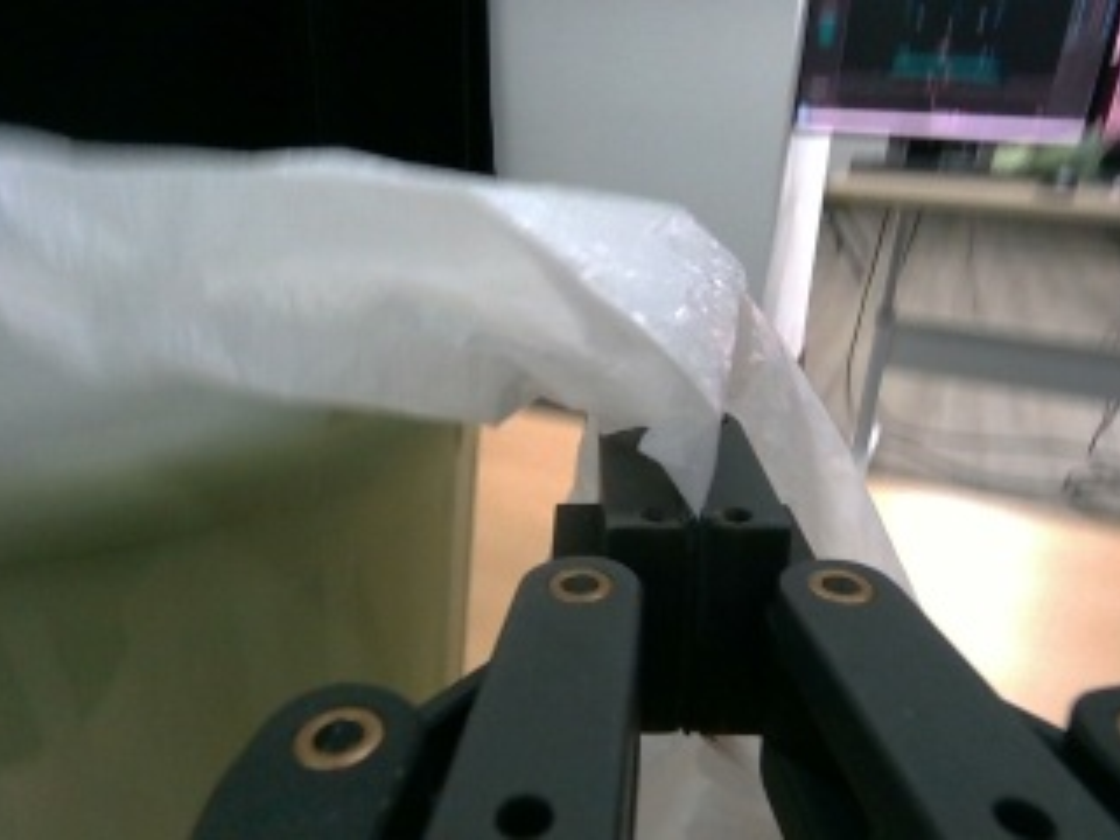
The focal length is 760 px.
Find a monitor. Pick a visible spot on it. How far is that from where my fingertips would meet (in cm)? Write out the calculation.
Where the fingertips would meet: at (657, 463), depth ≈ 11.2 cm
Monitor: at (978, 71), depth ≈ 157.6 cm
Ahead = object depth - fingertip depth = 157.6 - 11.2 = 146.4 cm
Right of the fingertips ≈ 78.6 cm
Down from the fingertips ≈ -73.1 cm
Distance = √(ahead² + right² + down²) = √(146.4² + 78.6² + (-73.1)²) = 181.5 cm
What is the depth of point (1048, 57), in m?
1.53
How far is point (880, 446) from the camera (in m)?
2.04
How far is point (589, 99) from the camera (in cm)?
177.2
